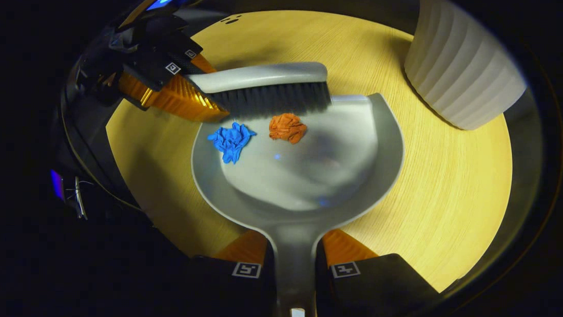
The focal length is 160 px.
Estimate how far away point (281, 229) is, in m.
0.112
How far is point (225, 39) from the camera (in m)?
0.295
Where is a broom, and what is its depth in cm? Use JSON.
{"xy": [267, 88], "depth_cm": 14.2}
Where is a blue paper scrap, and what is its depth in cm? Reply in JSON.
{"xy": [231, 138], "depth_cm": 16.6}
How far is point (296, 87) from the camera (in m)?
0.144
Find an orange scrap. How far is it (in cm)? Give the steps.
Location: (287, 127)
Edge pixels: (269, 123), (305, 131)
Size in pixels = √((305 − 269)² + (131 − 123)²) = 37 px
True size ≈ 3.8 cm
Distance = focal length × true size / size in pixels = 160 × 3.8 / 37 = 16.4 cm
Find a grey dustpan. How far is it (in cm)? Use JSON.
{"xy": [319, 168], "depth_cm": 15.2}
